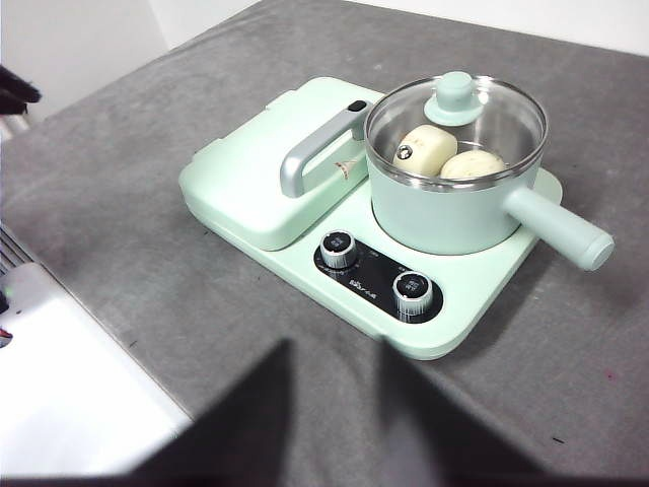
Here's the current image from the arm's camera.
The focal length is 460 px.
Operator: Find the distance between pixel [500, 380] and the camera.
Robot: about 39.4 cm
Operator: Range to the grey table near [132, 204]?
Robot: about 62.2 cm
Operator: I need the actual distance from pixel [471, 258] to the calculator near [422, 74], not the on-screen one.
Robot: not found
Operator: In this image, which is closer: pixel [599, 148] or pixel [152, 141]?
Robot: pixel [599, 148]
